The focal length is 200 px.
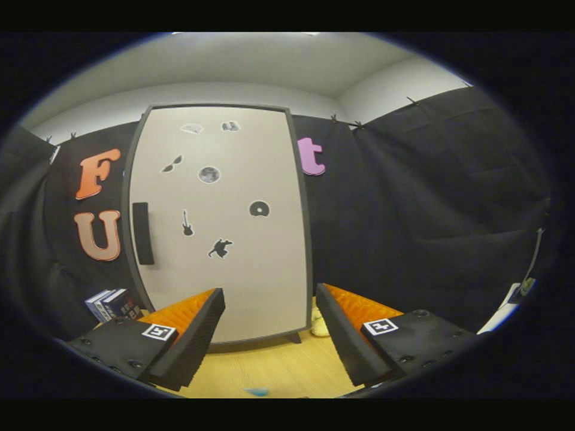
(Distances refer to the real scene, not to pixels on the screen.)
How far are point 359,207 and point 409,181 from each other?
1.224ft

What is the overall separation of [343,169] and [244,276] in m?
1.005

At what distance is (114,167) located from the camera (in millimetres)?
687

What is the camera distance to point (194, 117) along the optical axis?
36.0 cm

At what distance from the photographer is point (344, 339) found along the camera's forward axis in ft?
0.274

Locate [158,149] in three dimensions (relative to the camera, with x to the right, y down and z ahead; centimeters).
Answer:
(-26.1, -16.1, 32.1)

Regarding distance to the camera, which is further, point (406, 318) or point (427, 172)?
point (427, 172)

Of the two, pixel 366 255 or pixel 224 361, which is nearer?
pixel 224 361

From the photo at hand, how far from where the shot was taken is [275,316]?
0.430 metres

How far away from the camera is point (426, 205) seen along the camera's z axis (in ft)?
2.796

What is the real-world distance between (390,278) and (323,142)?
1.031 meters

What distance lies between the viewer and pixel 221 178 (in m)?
0.378

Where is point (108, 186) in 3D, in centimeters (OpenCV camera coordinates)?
(-88.3, -18.4, 66.7)

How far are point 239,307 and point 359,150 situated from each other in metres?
1.267

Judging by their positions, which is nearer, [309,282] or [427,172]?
[309,282]

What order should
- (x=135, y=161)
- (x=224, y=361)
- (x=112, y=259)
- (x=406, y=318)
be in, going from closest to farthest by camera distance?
1. (x=406, y=318)
2. (x=135, y=161)
3. (x=224, y=361)
4. (x=112, y=259)

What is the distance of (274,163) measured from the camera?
0.435 meters

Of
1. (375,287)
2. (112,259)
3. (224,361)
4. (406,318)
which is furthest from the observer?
(375,287)

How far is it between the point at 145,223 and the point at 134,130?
944mm

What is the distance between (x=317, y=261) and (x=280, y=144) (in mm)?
780

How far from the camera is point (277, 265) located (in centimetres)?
42.6

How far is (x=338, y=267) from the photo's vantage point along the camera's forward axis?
3.584 feet

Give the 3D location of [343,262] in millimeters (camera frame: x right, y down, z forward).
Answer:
(338, 315, 1105)
